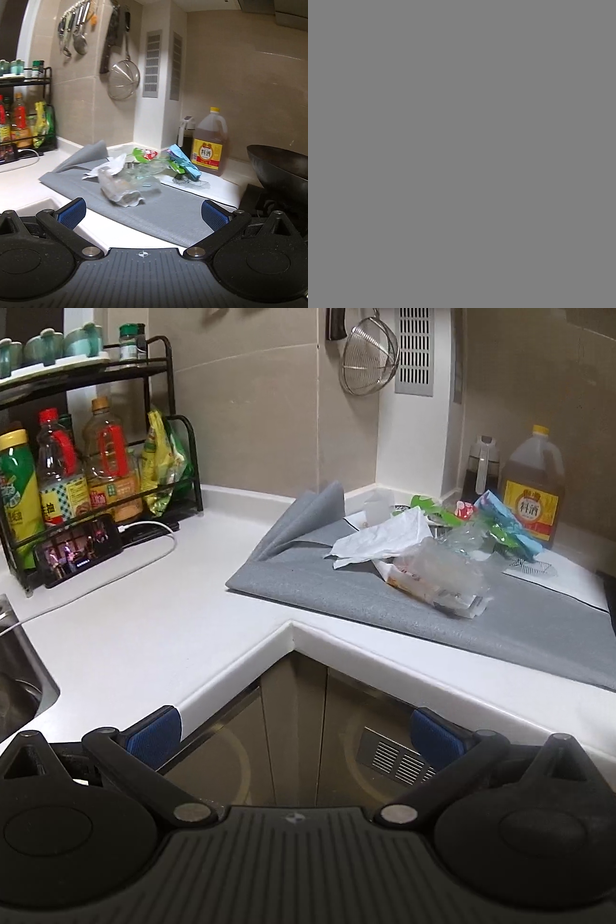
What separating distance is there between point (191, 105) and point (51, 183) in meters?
0.644

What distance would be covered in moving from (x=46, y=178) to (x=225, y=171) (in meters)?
0.656

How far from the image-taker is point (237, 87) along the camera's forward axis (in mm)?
637

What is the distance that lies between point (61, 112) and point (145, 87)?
413mm

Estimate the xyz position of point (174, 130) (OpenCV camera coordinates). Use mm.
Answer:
(95, -106, 798)

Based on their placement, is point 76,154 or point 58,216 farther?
point 76,154

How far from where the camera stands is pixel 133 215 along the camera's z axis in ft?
1.195

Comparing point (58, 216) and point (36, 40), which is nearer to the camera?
point (58, 216)

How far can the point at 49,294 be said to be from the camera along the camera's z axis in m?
0.030

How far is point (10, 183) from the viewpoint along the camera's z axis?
431 mm

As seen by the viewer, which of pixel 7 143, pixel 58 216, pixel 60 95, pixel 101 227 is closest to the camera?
pixel 58 216

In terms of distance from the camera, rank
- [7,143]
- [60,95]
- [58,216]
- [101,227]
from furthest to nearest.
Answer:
1. [60,95]
2. [7,143]
3. [101,227]
4. [58,216]

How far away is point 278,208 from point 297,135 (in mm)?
355

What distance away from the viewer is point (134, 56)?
67.7 centimetres

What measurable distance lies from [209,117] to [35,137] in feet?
2.484

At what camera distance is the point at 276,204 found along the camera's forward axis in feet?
1.256

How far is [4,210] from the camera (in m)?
0.306

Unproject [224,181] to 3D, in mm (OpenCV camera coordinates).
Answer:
(234, 89, 553)

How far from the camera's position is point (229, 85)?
65.5cm

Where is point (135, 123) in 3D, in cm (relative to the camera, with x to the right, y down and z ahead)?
(-8.0, -13.6, 79.0)

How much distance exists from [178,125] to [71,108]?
0.488 m

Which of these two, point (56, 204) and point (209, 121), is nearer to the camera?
point (56, 204)

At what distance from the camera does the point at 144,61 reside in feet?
2.282
